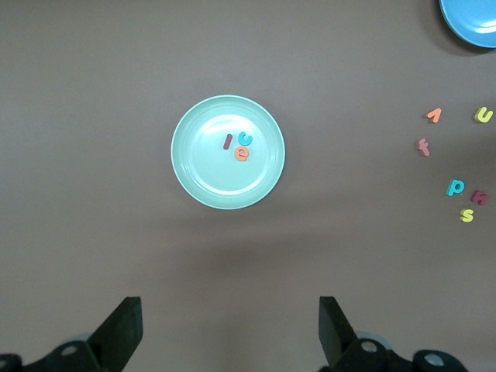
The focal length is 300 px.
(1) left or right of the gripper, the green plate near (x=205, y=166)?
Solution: Left.
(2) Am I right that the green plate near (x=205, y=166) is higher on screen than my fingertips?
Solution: Yes.
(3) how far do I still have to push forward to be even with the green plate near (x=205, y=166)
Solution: About 38.3 cm.
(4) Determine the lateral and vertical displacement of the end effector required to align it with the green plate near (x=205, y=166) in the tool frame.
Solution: 7.0 cm left, 7.1 cm up.
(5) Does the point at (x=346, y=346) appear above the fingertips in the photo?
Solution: No.
